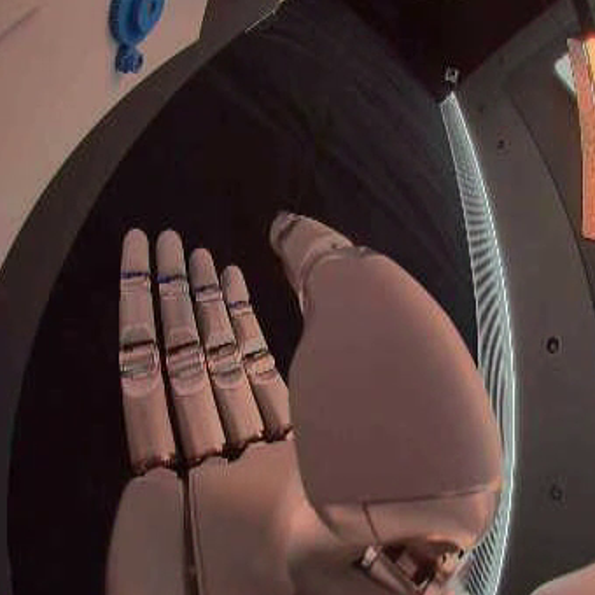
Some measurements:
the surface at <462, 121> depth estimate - 176.7 centimeters.
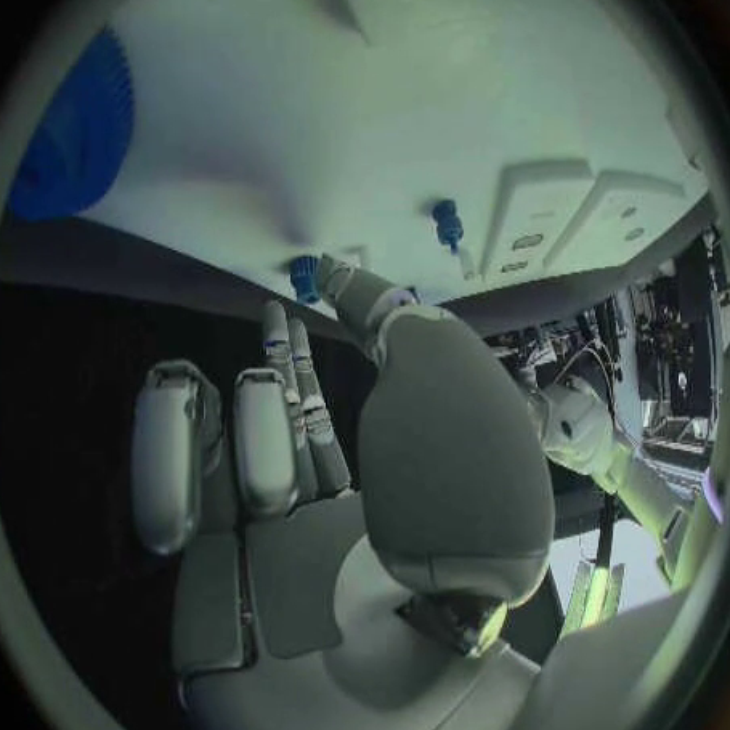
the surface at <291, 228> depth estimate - 10.4 centimeters.
